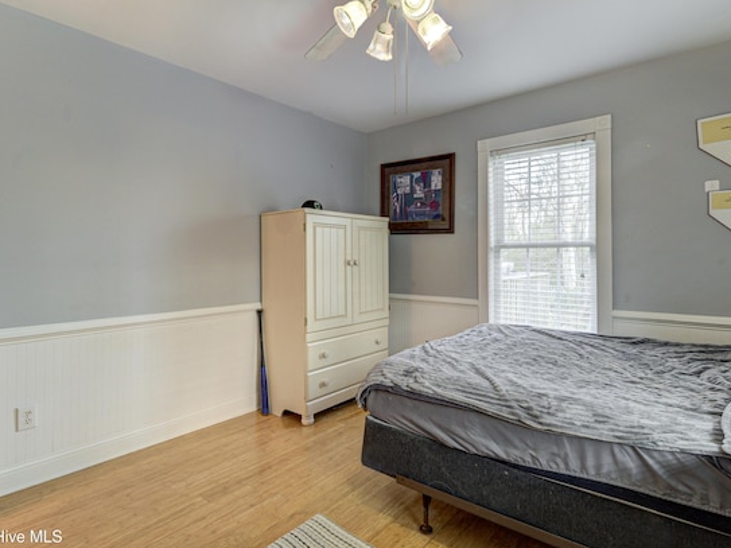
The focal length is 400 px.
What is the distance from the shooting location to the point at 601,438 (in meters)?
1.28

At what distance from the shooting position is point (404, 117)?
3683mm

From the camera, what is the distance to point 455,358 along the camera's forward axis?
2.00m

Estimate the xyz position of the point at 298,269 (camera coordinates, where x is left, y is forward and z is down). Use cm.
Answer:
(49, 292, -3)

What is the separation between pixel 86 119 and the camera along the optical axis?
7.57 ft

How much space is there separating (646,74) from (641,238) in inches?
42.4

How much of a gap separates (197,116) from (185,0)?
2.87 feet

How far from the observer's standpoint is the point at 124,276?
246 centimetres

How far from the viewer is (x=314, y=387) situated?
9.61 ft

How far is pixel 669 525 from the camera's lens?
3.87 ft

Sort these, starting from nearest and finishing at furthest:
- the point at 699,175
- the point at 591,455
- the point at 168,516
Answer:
the point at 591,455 → the point at 168,516 → the point at 699,175

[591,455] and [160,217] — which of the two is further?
[160,217]

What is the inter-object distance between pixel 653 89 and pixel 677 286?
1.29 metres

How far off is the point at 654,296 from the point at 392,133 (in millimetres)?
2615

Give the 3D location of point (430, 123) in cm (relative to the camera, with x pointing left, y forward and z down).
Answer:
(-59, 365, -138)

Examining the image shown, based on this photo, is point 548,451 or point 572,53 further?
point 572,53

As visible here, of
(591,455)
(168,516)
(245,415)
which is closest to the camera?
(591,455)

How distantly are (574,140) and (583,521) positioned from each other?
250 centimetres

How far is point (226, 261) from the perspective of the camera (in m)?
2.97

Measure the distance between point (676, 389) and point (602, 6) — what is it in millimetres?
1874

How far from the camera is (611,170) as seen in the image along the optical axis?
2.72 meters

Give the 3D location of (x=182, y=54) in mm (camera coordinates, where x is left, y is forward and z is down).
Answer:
(1157, 2537, -1387)

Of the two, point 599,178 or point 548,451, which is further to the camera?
point 599,178
